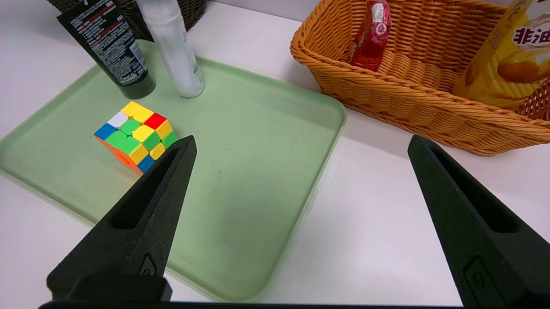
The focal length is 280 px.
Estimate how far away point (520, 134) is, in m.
0.249
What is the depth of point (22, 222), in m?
0.298
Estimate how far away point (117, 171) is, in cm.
33.1
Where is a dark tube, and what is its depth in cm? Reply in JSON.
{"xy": [94, 22], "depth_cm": 31.4}
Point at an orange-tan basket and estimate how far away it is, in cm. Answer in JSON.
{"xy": [441, 28], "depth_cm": 36.9}
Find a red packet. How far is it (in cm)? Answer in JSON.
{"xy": [371, 39], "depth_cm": 31.2}
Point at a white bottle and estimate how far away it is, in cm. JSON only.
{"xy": [159, 27], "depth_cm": 29.7}
